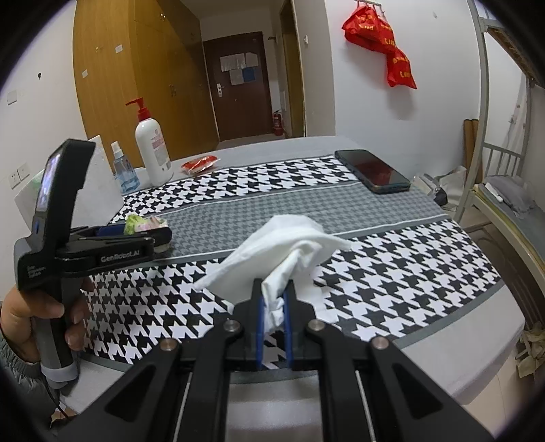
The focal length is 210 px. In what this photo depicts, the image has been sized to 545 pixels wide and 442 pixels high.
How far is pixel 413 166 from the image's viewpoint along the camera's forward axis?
1.369 meters

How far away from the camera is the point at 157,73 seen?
118.8cm

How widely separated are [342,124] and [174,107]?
5.176 ft

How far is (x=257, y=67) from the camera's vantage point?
280.4 cm

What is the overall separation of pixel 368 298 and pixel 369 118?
54.91 inches

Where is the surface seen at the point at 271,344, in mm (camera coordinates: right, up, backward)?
(-1, -82, -136)

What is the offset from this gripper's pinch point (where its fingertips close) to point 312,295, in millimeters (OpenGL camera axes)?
(25, -6, -2)

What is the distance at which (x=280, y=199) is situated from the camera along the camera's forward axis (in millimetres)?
287

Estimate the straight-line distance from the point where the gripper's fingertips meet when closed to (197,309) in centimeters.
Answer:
8.2

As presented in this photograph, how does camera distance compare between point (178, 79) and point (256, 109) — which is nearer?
point (178, 79)

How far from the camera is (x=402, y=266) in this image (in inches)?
6.81

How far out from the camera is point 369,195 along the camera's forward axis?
272 mm

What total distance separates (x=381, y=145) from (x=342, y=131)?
33.2 centimetres

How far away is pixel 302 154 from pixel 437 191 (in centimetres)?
134.4

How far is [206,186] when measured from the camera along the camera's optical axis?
354 mm

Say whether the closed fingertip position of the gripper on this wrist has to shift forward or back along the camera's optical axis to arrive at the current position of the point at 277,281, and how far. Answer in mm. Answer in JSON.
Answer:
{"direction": "back", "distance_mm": 19}

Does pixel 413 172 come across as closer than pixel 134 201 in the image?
No

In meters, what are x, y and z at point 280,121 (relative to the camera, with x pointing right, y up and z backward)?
(0.128, 1.944, -3.312)

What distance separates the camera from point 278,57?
95.30 inches

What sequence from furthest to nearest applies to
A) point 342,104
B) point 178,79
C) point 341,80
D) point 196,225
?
point 178,79
point 342,104
point 341,80
point 196,225

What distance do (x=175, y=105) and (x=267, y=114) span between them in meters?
2.154

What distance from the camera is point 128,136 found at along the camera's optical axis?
3.752 ft

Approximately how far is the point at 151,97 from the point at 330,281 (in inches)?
69.14

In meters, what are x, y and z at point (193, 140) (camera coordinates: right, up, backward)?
(-0.941, 1.086, -2.196)

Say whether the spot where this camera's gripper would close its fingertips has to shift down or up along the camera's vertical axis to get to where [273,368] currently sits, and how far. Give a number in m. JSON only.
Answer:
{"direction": "down", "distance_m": 0.058}

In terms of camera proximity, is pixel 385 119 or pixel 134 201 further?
pixel 385 119

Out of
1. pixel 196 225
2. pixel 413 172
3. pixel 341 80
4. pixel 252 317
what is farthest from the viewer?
pixel 413 172
